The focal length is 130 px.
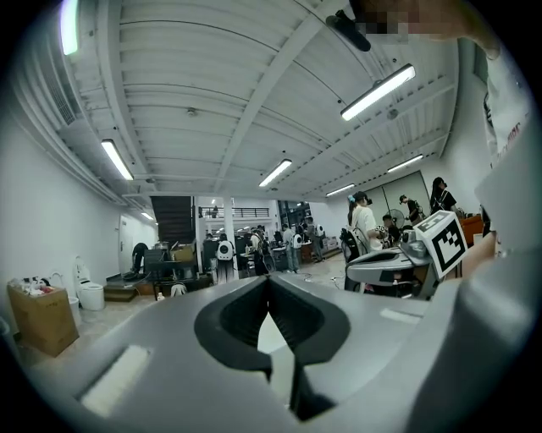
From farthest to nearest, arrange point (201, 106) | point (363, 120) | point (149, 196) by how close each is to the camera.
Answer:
point (149, 196)
point (363, 120)
point (201, 106)

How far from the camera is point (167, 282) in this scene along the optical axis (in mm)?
2417

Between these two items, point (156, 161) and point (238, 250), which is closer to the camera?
point (156, 161)

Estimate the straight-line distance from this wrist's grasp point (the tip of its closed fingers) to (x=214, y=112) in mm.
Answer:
2138

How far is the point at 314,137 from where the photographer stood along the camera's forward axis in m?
2.233

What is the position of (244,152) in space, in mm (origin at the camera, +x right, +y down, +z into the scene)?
(-496, -1280, 2508)

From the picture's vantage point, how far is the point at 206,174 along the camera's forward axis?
10.052 ft

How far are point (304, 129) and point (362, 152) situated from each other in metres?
2.050

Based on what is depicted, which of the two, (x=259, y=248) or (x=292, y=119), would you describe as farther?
(x=259, y=248)

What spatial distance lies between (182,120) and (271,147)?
5.525 ft

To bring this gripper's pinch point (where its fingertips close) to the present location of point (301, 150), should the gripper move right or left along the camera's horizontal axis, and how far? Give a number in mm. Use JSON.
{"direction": "right", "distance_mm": 760}

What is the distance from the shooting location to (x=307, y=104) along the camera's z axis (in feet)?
4.896

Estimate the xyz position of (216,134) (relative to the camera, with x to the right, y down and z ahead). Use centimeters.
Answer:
(-86.6, -133.7, 185.6)

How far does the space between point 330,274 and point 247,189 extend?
147.72 inches

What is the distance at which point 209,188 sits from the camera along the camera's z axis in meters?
3.788

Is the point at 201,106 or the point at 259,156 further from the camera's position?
the point at 259,156

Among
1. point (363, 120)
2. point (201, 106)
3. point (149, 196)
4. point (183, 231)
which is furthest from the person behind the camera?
point (183, 231)

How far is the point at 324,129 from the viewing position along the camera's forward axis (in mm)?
2025

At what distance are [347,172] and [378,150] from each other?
1.361 metres

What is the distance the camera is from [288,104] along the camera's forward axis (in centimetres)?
149.2

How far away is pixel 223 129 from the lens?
1803 millimetres

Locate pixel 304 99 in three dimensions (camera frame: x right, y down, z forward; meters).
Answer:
(0.517, -1.619, 1.409)

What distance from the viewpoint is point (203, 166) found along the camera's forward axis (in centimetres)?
268.1

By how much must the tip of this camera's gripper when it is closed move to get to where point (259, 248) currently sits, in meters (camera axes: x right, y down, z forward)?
(-0.225, 0.849, 3.098)

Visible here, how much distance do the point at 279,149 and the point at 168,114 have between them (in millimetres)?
2093

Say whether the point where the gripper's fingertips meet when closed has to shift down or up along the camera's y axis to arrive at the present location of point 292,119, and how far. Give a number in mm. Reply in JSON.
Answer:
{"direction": "up", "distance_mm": 1584}

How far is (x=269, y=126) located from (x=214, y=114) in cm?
89.4
